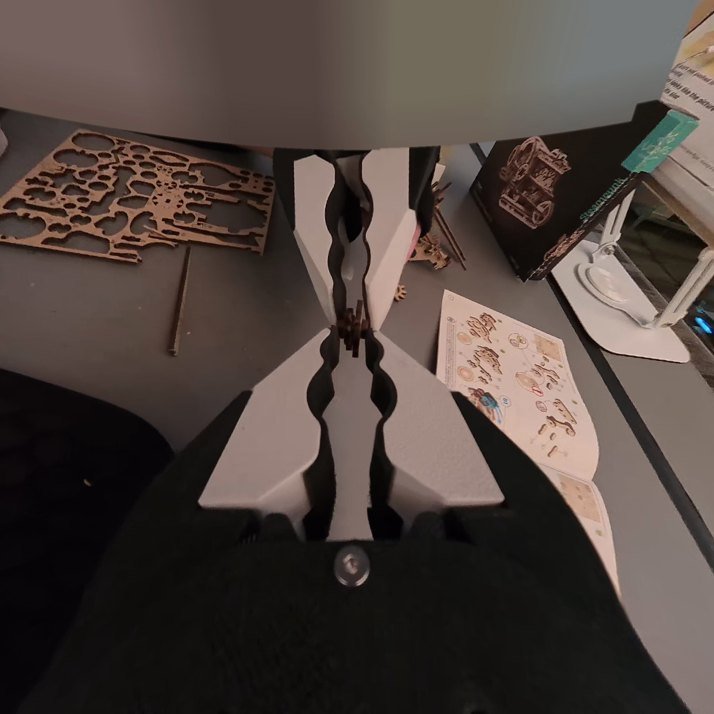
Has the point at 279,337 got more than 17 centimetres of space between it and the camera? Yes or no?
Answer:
Yes.
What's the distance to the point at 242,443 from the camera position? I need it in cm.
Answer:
Looks like 7.7 centimetres.
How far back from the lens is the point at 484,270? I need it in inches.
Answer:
Its depth is about 13.9 inches.
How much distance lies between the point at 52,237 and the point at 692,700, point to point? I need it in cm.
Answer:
Around 49.2 centimetres.
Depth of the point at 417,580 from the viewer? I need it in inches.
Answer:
Its depth is about 1.9 inches.
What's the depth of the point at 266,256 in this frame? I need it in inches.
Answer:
It's roughly 10.4 inches from the lens.
